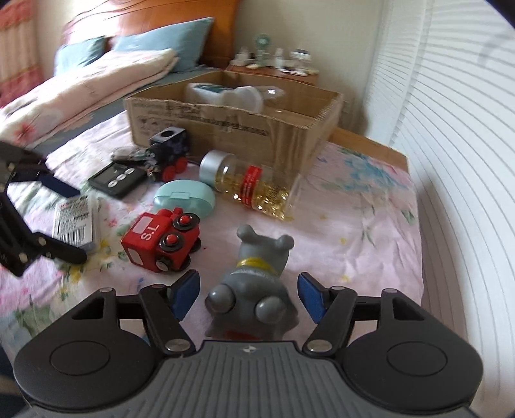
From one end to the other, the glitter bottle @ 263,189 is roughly 9.8 centimeters.
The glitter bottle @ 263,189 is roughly 3.7 centimeters across.
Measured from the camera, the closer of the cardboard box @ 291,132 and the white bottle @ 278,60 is the cardboard box.
